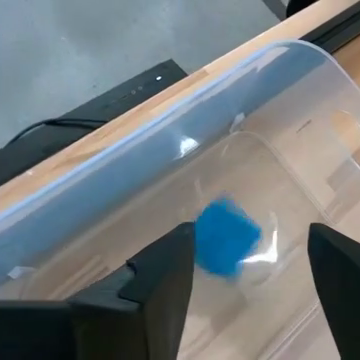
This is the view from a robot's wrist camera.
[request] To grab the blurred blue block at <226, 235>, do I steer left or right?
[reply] Left.
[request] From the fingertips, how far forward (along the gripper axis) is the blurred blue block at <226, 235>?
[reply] ~4.0 cm.
